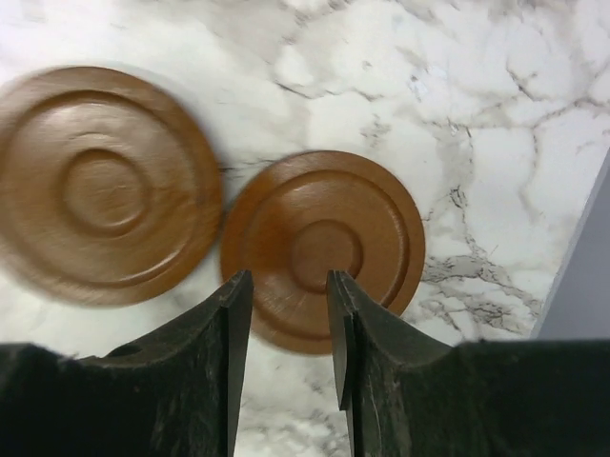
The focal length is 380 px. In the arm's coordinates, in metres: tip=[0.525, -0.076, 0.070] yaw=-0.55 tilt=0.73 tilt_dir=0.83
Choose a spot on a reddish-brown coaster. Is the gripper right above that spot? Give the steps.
Reddish-brown coaster: at (324, 248)
Spot straight below the gripper: (278, 252)
Error right in the picture: about 0.025 m
Error up in the picture: about 0.000 m
Picture right, in the arm's axes = (cos(yaw), sin(yaw)) = (cos(-0.55), sin(-0.55)) = (0.853, -0.523)
Picture up, in the arm's axes = (-sin(yaw), cos(yaw)) = (0.523, 0.853)
Move = error right * picture right + error up * picture up = 0.025 * (0.853, -0.523) + 0.000 * (0.523, 0.853) = (0.021, -0.013) m
Goal = tip + move = (0.525, -0.076) + (0.021, -0.013) = (0.546, -0.089) m
Distance to move = sqrt(0.021^2 + (-0.013)^2) = 0.025 m
Lined up (within 0.02 m)? 0.025 >= 0.02, so no
